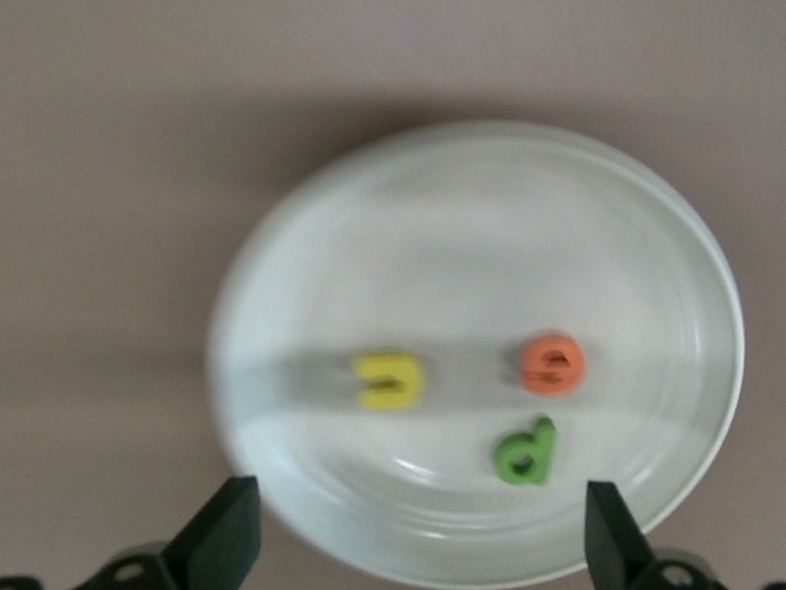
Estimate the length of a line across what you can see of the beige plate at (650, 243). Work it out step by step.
True size ≈ 19.7 cm
Edge pixels: (215, 405), (742, 308)
Apparent size = √((742 - 215)² + (405 - 308)²) = 536 px
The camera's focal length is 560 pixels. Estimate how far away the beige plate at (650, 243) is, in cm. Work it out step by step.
Distance from the camera = focal length × true size / apparent size = 560 × 19.7 / 536 = 20.6 cm
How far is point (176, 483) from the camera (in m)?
0.25
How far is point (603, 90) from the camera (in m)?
0.20
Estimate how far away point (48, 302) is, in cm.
21.9
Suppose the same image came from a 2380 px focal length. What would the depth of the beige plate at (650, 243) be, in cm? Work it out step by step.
Distance from the camera = focal length × true size / apparent size = 2380 × 19.7 / 536 = 87.5 cm
